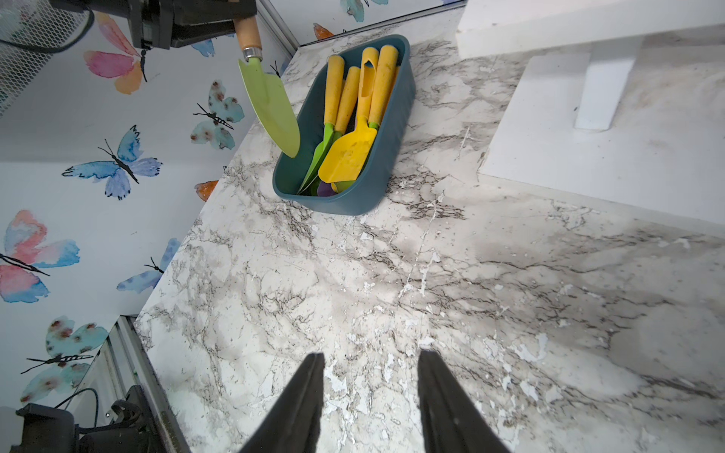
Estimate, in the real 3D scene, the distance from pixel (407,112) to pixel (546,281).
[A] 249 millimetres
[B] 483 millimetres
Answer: [A]
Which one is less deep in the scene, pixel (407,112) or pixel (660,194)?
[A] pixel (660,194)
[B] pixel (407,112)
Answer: [A]
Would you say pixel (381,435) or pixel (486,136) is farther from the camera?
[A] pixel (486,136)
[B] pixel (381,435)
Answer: [A]
